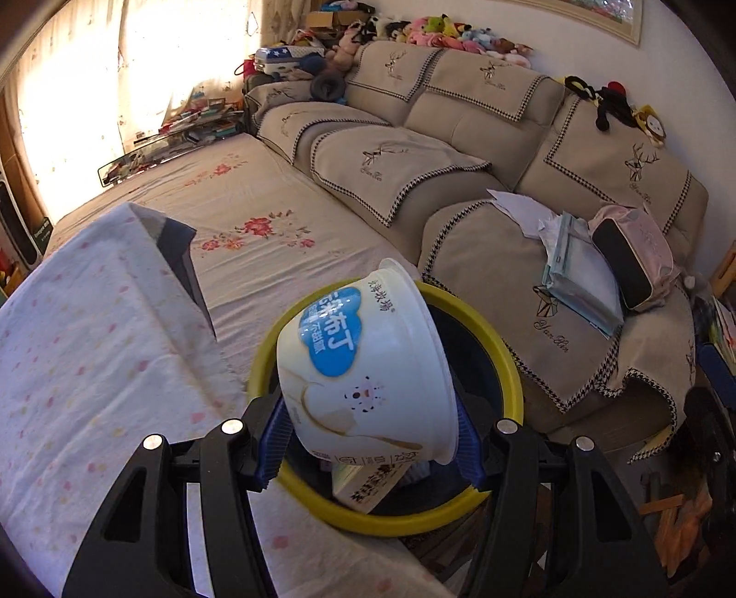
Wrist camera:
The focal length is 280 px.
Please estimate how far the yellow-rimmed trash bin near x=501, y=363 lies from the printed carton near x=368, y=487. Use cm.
The distance separating the yellow-rimmed trash bin near x=501, y=363 and the printed carton near x=368, y=487 is roughly 16.1 cm.
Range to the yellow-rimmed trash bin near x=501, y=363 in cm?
Measured from the camera, the yellow-rimmed trash bin near x=501, y=363 is 23.9 cm away.
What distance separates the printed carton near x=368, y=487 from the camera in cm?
Seen from the camera, the printed carton near x=368, y=487 lies at a depth of 16.9 cm.
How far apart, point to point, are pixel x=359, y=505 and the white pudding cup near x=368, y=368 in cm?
A string stretched from pixel x=359, y=505 to the white pudding cup near x=368, y=368 would measure 14.9 cm.
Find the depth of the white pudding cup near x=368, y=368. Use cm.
The distance from the camera to the white pudding cup near x=368, y=368 is 8.2 cm.
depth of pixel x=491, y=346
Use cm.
The z-distance from the camera to pixel x=491, y=346 is 25.0 cm.
